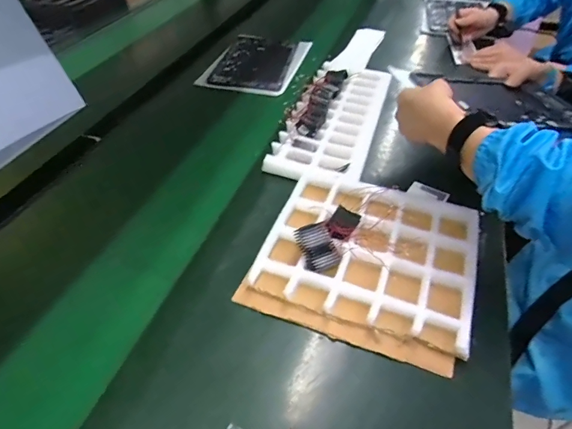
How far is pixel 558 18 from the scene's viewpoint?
0.96m

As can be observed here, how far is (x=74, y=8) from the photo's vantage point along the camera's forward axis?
120.4 cm

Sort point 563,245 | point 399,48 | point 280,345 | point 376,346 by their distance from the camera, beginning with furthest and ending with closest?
point 399,48
point 280,345
point 376,346
point 563,245

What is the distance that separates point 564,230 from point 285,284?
287 millimetres

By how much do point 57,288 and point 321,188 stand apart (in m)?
0.47

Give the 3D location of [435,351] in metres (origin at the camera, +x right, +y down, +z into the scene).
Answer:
(0.163, 0.150, 0.421)

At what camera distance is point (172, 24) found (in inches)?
44.20

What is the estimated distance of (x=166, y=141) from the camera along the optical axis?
81.3 cm

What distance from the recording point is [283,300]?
0.45 metres

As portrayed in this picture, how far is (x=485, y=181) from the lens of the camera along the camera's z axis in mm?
408

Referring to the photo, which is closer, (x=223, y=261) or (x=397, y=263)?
(x=397, y=263)

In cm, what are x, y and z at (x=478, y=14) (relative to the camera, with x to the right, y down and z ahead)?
(46.8, -48.7, 93.8)

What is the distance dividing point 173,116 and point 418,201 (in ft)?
1.87

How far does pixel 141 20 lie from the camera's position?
1377 mm

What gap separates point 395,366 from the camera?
0.42 m

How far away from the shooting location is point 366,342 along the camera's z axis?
16.88 inches

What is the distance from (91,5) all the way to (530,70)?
4.074 feet

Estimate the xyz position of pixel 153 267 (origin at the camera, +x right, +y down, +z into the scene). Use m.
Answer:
(-0.203, 0.080, 0.590)

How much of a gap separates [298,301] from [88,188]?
0.46 metres

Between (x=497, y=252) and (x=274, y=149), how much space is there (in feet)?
1.19

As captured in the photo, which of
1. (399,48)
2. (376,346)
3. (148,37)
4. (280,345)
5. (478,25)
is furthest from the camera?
(399,48)

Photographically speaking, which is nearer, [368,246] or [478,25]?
[368,246]

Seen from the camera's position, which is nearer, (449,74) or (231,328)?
(231,328)
